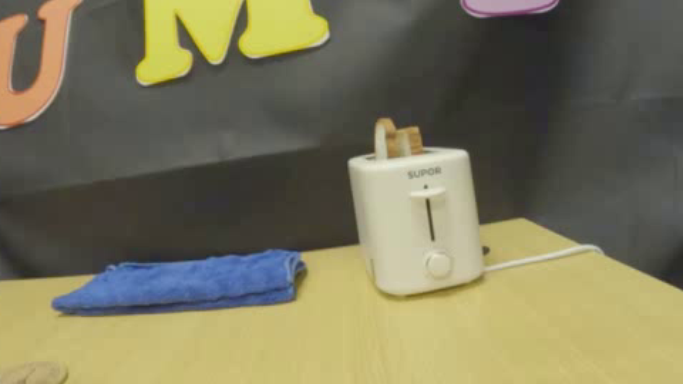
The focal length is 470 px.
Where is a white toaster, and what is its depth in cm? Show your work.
Pixel: (410, 192)
Edge pixels: (358, 229), (476, 212)
Apparent size = √((476 − 358)² + (229 − 212)²) = 119 px
Real size ≈ 13.3 cm
Depth = focal length × real size / apparent size = 470 × 13.3 / 119 = 52.5 cm
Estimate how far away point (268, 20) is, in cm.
70.1
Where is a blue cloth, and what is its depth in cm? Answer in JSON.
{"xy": [226, 280], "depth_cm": 57.8}
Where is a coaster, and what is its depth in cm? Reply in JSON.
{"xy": [30, 380], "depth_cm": 35.4}
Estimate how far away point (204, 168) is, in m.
0.760
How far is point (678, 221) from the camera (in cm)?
67.9
